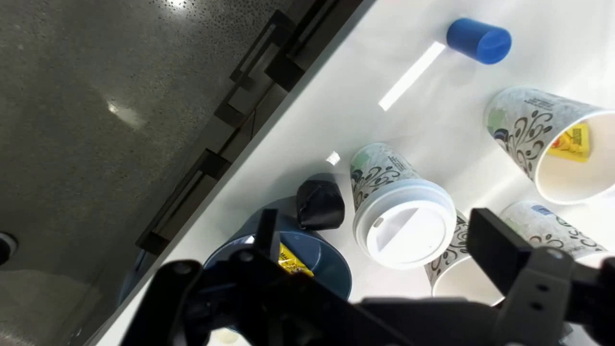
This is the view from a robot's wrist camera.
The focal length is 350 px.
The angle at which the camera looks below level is 59 degrees.
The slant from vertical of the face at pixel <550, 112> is 7 degrees.
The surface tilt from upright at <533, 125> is 7 degrees.
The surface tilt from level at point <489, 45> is 6 degrees.
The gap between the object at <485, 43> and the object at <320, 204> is 174mm.
